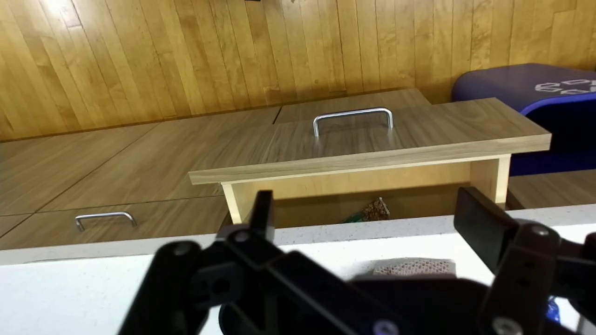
- depth of the spot at pixel column 377, row 18
Report lengths in millimeters. Roughly is fine.
- roughly 1087 mm
- Of the spot at pixel column 108, row 128 and the spot at pixel column 111, row 18, which one is farther from the camera?
- the spot at pixel column 108, row 128
- If I'm looking through this camera, how far away is the spot at pixel column 474, row 297? Report lengths in millimeters. Roughly is fine.
- roughly 89 mm
- Who's farther from the camera here, the spot at pixel column 107, row 137 or the spot at pixel column 66, row 285?
- the spot at pixel column 107, row 137
